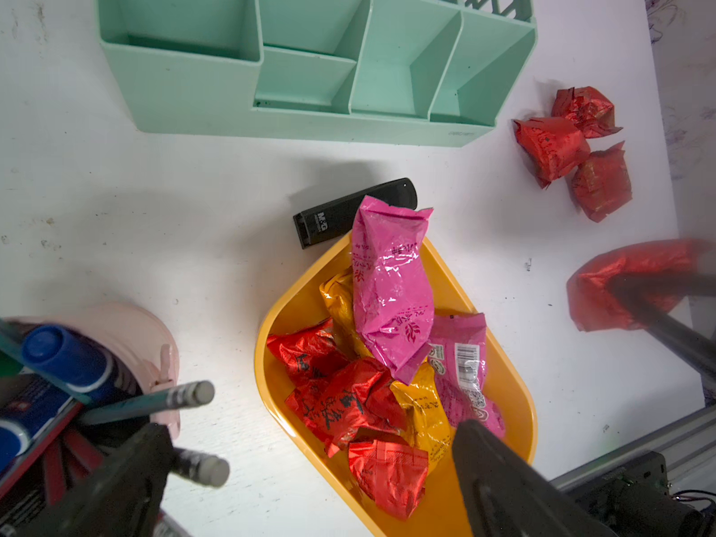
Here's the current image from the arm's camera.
How wide is the red sachet near (386, 466), so I know how far to open the claw? I need it in cm. Return JSON.
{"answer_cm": 4.7}
